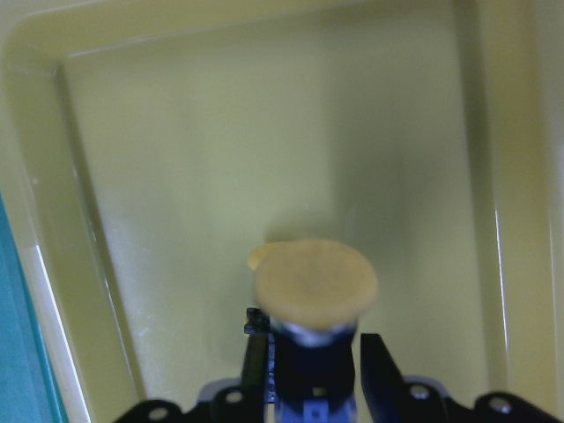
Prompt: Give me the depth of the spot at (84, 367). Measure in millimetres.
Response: Looks like 201 millimeters.

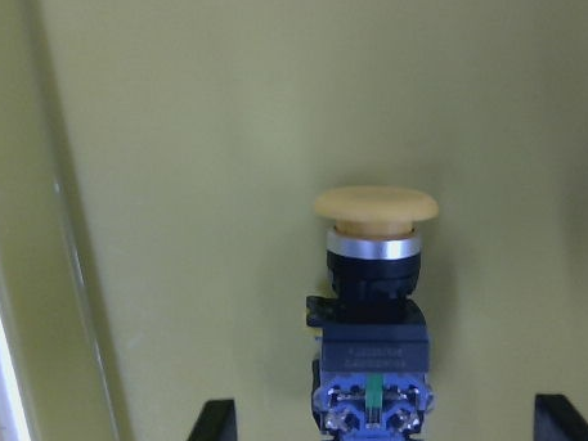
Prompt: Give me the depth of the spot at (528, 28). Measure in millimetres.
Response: Looks like 192 millimeters.

